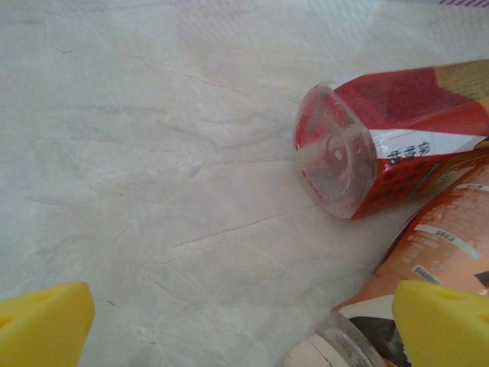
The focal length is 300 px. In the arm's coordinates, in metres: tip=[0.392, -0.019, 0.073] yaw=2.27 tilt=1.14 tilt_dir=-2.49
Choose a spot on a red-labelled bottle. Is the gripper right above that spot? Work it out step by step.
Red-labelled bottle: at (397, 138)
Spot straight below the gripper: (232, 338)
Offset right in the picture: about 0.067 m
Offset up in the picture: about 0.066 m
Picture right, in the arm's axes = (cos(yaw), sin(yaw)) = (cos(2.27), sin(2.27)) = (-0.644, 0.765)
Picture up, in the arm's axes = (-sin(yaw), cos(yaw)) = (-0.765, -0.644)
Move = offset right * picture right + offset up * picture up = 0.067 * (-0.644, 0.765) + 0.066 * (-0.765, -0.644) = (-0.094, 0.009) m
Goal = tip + move = (0.392, -0.019) + (-0.094, 0.009) = (0.298, -0.010) m
Distance to move = sqrt((-0.094)^2 + 0.009^2) = 0.094 m
Lined up (within 0.02 m)? 0.094 >= 0.02, so no
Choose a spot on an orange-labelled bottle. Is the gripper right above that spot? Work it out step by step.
Orange-labelled bottle: at (439, 245)
Spot straight below the gripper: (232, 338)
Offset right in the picture: about 0.079 m
Offset up in the picture: about 0.024 m
Picture right, in the arm's axes = (cos(yaw), sin(yaw)) = (cos(2.27), sin(2.27)) = (-0.644, 0.765)
Picture up, in the arm's axes = (-sin(yaw), cos(yaw)) = (-0.765, -0.644)
Move = offset right * picture right + offset up * picture up = 0.079 * (-0.644, 0.765) + 0.024 * (-0.765, -0.644) = (-0.069, 0.045) m
Goal = tip + move = (0.392, -0.019) + (-0.069, 0.045) = (0.323, 0.026) m
Distance to move = sqrt((-0.069)^2 + 0.045^2) = 0.082 m
Lined up (within 0.02 m)? 0.082 >= 0.02, so no
